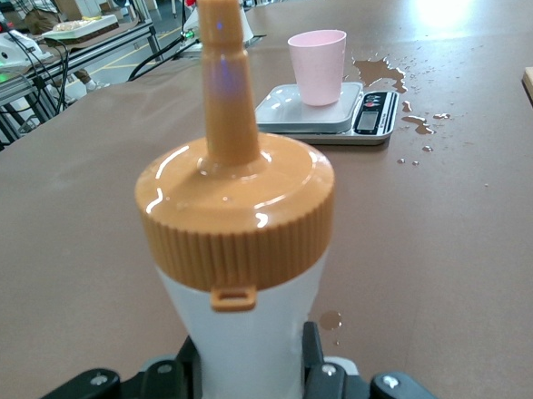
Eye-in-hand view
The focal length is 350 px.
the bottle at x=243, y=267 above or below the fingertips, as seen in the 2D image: above
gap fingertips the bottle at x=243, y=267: 3.9 inches
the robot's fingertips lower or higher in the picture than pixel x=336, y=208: lower
